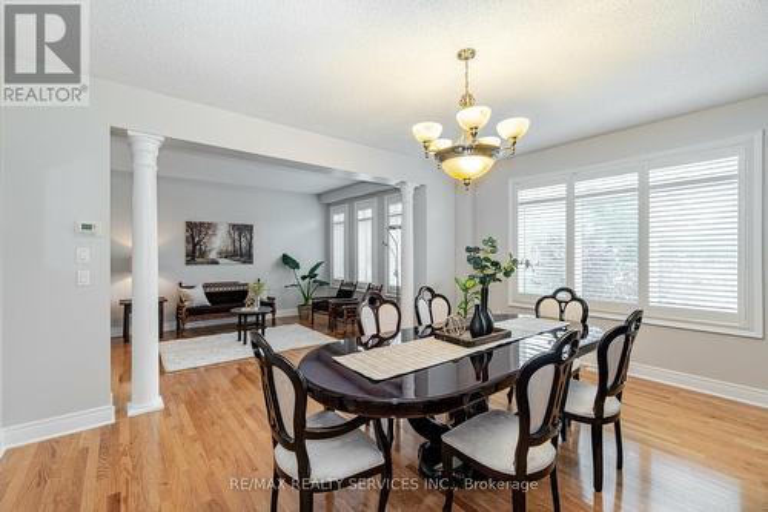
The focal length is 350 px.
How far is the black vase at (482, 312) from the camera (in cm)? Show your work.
Endpoints: (481, 286), (488, 334)
True size ≈ 34.8 cm
Size in pixels = √((488 − 481)² + (334 − 286)²) = 49 px
Depth = focal length × true size ÷ size in pixels = 350 × 34.8 ÷ 49 = 248.6 cm
